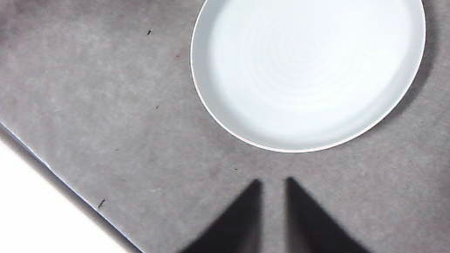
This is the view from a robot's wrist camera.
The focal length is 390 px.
> I'd like the distance from the camera to the plate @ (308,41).
It's about 32.3 cm away.
> Exercise: find the lateral displacement from the fingertips to the plate.
2.9 cm right, more or less.
